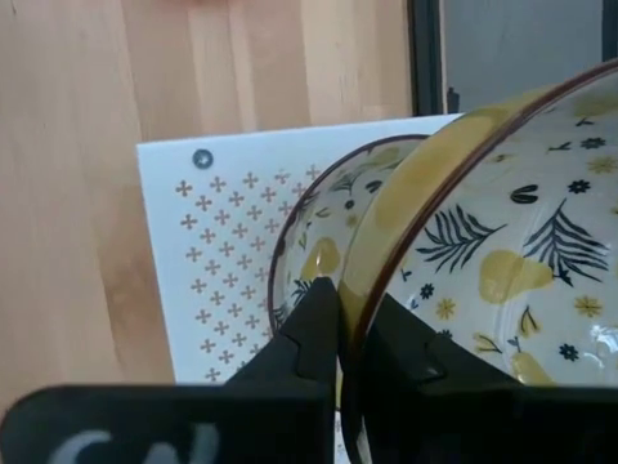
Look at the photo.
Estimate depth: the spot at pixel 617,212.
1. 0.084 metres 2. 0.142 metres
2
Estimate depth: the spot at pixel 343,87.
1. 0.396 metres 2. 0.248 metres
1
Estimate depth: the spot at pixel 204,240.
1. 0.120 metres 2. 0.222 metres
2
